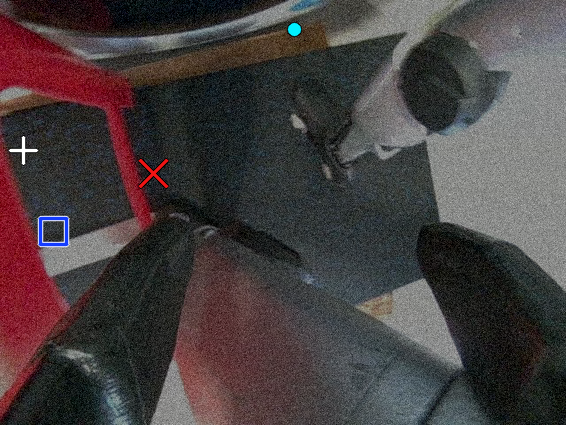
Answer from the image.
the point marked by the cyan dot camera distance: 0.675 meters.
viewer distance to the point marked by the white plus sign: 0.561 meters.
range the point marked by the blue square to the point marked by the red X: 0.185 meters.
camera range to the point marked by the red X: 0.619 meters.
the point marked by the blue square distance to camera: 0.585 meters.
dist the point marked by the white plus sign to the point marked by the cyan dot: 0.511 meters.
